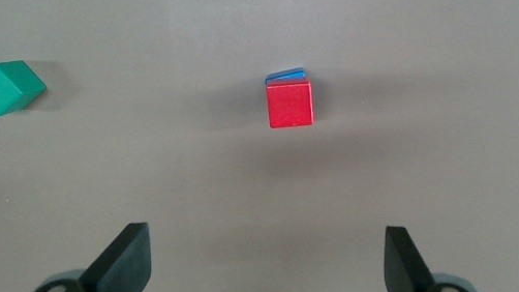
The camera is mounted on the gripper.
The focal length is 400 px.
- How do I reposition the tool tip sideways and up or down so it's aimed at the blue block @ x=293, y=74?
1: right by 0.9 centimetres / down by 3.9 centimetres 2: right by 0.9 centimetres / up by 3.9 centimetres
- 2: right by 0.9 centimetres / up by 3.9 centimetres
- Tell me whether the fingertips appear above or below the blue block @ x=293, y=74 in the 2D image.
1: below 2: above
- 1: below
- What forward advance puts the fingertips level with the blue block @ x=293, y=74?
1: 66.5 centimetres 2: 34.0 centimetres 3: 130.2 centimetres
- 2: 34.0 centimetres
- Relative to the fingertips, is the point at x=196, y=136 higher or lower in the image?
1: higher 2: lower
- 1: higher
